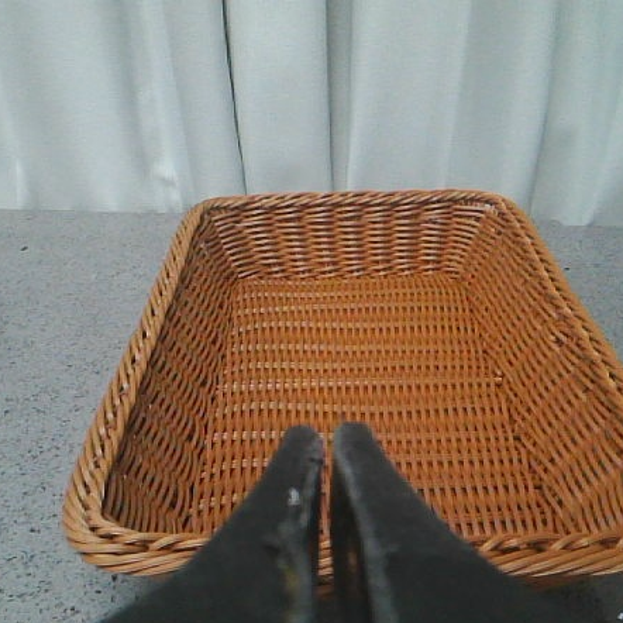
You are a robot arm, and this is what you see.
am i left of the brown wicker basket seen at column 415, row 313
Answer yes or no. Yes.
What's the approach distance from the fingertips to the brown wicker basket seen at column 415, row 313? About 0.349 metres.
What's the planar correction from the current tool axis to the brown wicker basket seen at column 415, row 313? Right 0.068 metres, down 0.098 metres.
